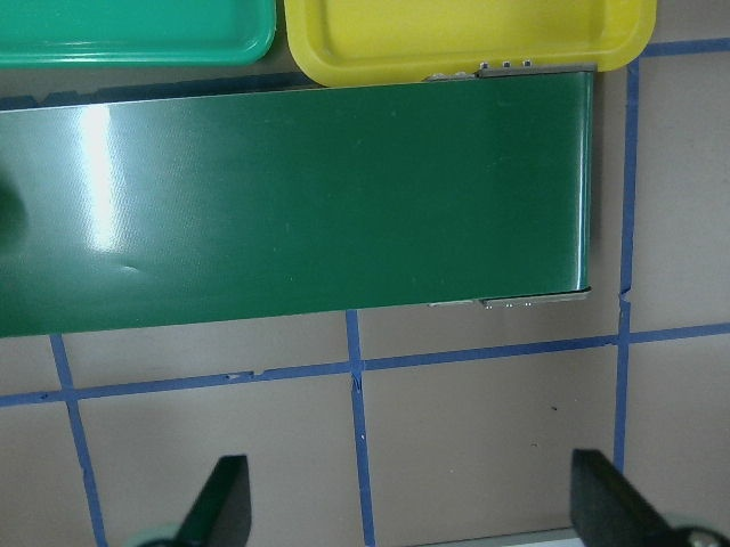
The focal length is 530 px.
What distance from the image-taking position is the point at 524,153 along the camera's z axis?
1.167ft

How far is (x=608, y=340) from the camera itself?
0.469m

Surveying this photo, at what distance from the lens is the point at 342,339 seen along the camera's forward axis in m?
0.453

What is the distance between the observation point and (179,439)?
46.7 cm

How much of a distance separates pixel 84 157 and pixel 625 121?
0.400 meters

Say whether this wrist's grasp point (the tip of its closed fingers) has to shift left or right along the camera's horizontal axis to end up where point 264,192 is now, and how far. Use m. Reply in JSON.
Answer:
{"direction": "left", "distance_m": 0.080}

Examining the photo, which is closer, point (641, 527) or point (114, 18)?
point (641, 527)

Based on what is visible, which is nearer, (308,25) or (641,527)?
(641,527)

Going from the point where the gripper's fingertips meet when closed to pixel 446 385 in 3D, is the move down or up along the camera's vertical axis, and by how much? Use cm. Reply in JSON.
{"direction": "down", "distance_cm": 4.0}

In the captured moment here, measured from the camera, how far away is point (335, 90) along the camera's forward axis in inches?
13.38

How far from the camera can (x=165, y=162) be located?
1.128 feet

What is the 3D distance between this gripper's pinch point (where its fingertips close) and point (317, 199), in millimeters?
227

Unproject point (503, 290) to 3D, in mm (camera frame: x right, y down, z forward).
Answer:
(97, 10, 375)

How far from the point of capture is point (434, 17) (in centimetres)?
39.6

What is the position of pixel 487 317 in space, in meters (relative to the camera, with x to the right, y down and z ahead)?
(0.104, 0.036, 0.457)

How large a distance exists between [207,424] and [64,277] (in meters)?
0.181

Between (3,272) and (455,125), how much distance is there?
0.317 meters

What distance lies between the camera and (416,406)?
47.3 centimetres

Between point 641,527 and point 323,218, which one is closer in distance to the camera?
point 641,527

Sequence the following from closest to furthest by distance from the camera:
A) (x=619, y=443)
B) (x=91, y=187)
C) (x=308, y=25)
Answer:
(x=91, y=187) → (x=308, y=25) → (x=619, y=443)

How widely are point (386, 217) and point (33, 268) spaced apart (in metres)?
0.239

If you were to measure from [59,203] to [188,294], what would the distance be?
0.101 metres

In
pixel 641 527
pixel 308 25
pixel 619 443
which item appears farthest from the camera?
pixel 619 443

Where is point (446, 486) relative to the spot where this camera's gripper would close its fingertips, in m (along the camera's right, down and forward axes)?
(0.063, 0.140, 0.335)

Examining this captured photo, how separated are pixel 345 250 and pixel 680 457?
0.396 m

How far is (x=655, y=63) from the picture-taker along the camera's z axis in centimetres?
41.3

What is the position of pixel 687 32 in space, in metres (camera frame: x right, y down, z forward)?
(0.250, -0.189, 0.410)
